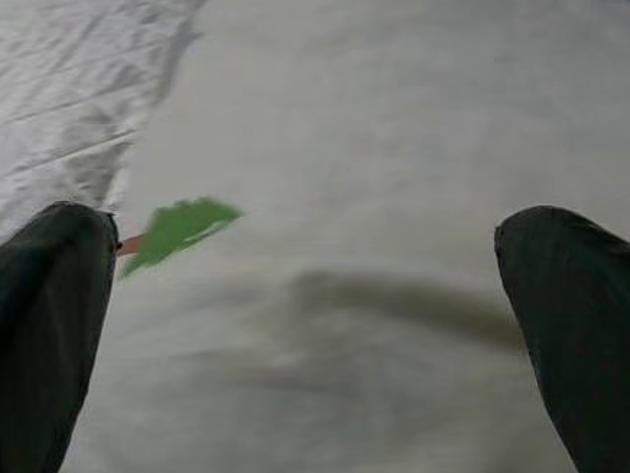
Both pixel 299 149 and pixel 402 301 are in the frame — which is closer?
pixel 402 301

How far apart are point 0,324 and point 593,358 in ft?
0.23

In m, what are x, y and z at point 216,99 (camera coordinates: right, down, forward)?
(-0.049, -0.068, 0.287)

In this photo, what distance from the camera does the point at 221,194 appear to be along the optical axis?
22.4 cm

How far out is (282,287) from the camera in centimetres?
17.8

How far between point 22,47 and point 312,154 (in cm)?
70.3

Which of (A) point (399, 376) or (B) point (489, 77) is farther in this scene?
(B) point (489, 77)

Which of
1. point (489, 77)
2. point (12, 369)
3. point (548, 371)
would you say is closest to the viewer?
point (12, 369)

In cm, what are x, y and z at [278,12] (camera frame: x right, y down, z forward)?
(-2.1, -12.8, 32.8)

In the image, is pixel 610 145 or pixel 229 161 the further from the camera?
pixel 229 161

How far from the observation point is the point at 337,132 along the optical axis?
8.71 inches

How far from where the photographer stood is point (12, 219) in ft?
1.46

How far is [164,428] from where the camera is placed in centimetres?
18.3

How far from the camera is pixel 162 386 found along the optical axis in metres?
0.18

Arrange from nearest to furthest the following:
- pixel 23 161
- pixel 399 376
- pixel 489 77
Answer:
pixel 399 376
pixel 489 77
pixel 23 161

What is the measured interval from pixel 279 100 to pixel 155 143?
0.08m

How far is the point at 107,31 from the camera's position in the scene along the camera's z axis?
79.3 cm

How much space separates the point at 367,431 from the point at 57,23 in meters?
0.85

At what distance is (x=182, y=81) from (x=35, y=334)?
29.4 centimetres

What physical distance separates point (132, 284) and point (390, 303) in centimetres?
9.6

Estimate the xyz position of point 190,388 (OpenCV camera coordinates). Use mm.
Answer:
(-38, 46, 181)

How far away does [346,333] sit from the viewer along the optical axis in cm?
16.8

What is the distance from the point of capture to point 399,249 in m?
0.17
